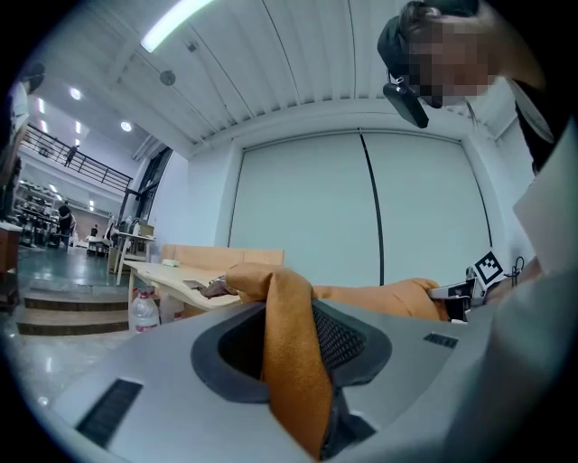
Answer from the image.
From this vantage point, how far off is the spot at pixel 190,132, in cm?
178.1 cm
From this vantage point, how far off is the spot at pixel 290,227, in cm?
147.1 cm
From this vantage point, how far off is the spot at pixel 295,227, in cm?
145.0 cm
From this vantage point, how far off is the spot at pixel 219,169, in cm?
174.1 cm
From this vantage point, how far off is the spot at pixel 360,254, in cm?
119.0 cm
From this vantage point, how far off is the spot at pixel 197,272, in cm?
107.6 cm
